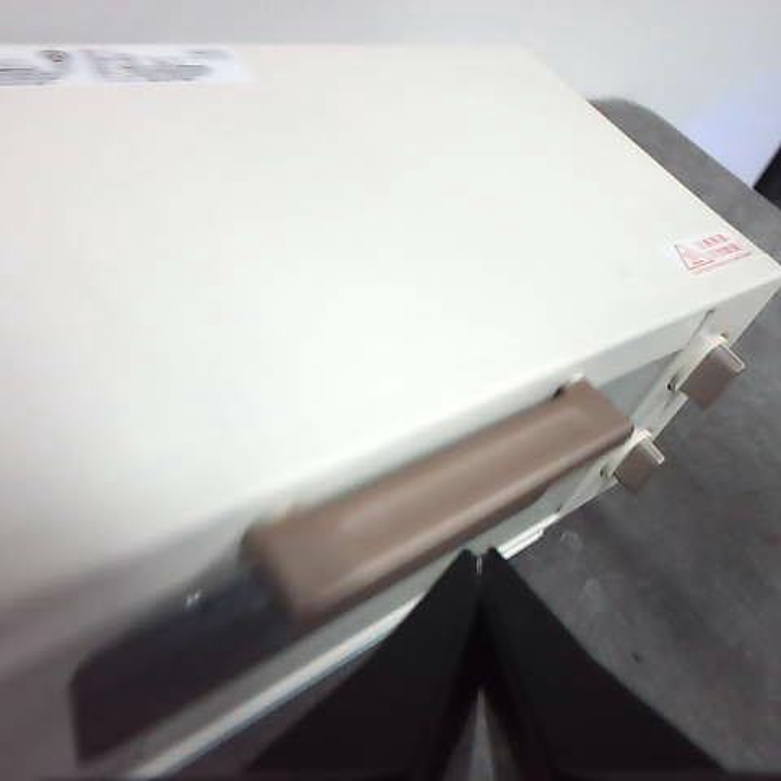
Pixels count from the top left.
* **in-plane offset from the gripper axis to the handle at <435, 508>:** 1.4 centimeters left and 3.3 centimeters down
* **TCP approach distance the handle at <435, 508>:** 7.9 centimeters
